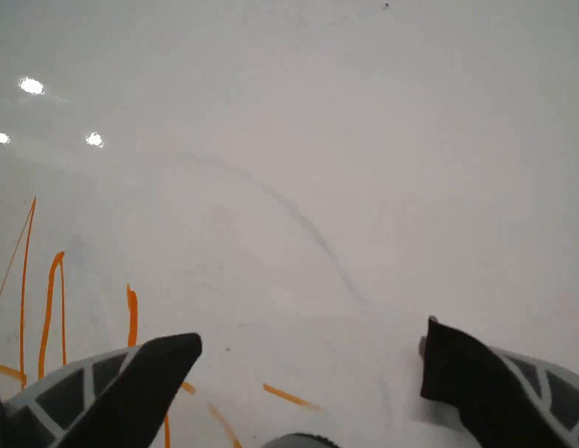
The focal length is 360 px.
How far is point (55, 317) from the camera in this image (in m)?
0.168

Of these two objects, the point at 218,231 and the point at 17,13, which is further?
the point at 17,13

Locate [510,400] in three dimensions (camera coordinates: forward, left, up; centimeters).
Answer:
(7.0, -4.8, -3.8)

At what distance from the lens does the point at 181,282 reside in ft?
0.479

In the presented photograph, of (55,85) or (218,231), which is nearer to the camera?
(218,231)

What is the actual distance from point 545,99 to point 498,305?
0.071 meters

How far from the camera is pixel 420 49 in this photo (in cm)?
12.5

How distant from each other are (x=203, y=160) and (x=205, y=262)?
0.042m

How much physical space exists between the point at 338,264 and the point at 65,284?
13.4cm

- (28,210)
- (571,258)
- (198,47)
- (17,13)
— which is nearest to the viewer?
(571,258)

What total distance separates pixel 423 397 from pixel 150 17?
0.673ft

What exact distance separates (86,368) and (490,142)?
13.3cm

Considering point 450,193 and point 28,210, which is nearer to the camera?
point 450,193

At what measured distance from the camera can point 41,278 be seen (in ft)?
0.573

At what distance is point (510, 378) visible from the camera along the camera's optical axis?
0.071 m

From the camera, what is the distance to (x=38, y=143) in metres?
0.189

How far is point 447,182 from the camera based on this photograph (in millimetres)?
116

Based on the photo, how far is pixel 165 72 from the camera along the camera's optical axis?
6.44 inches

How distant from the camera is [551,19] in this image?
110mm

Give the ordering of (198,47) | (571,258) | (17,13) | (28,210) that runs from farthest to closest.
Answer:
(17,13) → (28,210) → (198,47) → (571,258)

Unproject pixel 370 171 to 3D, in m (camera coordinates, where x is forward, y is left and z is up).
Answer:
(0.126, -0.028, 0.019)

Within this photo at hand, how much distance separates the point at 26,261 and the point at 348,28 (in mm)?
192

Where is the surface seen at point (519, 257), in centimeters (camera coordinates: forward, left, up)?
(10.5, -7.3, -1.0)
